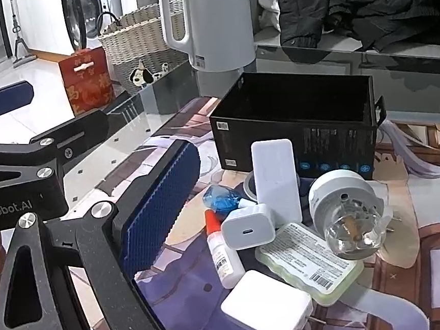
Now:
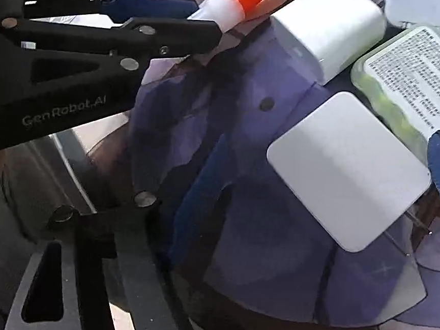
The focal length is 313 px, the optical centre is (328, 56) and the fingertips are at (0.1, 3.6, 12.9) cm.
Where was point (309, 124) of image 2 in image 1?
[238, 288]
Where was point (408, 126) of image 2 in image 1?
[290, 274]
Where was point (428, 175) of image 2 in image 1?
[308, 296]
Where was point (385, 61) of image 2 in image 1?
[271, 246]
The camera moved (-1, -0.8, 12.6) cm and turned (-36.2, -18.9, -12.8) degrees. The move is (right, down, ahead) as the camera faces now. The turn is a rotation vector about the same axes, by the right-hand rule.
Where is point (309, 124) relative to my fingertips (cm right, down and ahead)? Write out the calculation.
Match in image 1: (238, 288)
Lens distortion: too large to triangulate
Depth by eye: about 12.7 cm
Right of the camera = (x - centre x) * depth / focal length = (309 - 328) * 12.7 / 313 = -0.8 cm
Down from the camera = (y - centre y) * depth / focal length = (124 - 56) * 12.7 / 313 = 2.8 cm
From the fingertips = (right, down, depth) - fingertips = (-0.8, 2.8, 12.7) - (0.1, 3.6, 12.9) = (-0.9, -0.8, -0.2) cm
Between the fingers? yes
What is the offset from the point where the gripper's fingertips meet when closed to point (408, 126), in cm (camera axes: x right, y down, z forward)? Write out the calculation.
Match in image 1: (290, 274)
Lens distortion: too large to triangulate
Depth by eye: about 12.6 cm
Right of the camera: about 3.4 cm
Down from the camera: about 2.9 cm
From the fingertips = (right, down, depth) - fingertips = (3.4, 2.9, 12.6) - (0.1, 3.6, 12.9) = (3.3, -0.7, -0.3) cm
Between the fingers? maybe
